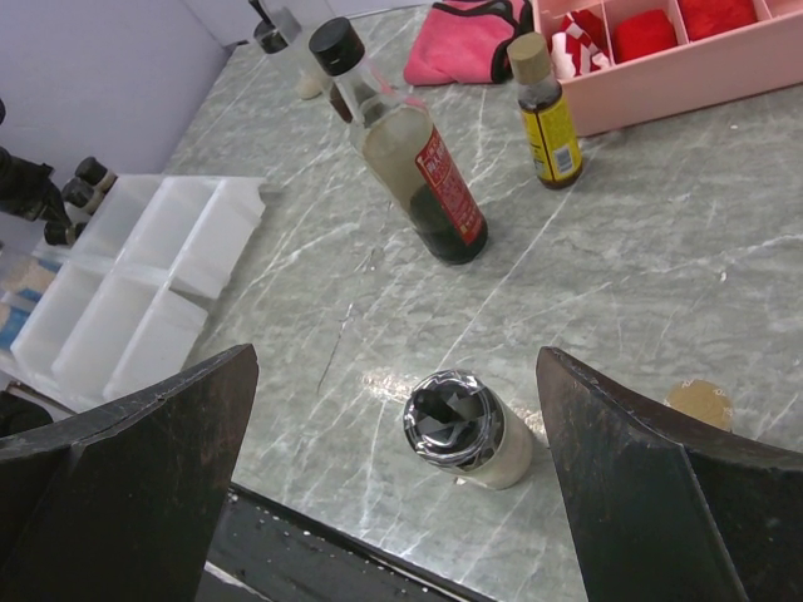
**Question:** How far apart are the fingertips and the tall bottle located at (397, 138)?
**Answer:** 25.2 cm

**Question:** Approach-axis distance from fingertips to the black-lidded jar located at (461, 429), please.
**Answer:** 5.2 cm

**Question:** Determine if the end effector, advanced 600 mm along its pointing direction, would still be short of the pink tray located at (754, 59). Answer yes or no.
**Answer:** No

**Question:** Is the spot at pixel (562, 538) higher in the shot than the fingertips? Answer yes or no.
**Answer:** No

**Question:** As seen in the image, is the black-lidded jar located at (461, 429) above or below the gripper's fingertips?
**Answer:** Below

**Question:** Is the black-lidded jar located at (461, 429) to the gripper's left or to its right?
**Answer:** Right

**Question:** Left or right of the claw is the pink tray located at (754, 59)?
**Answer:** Right

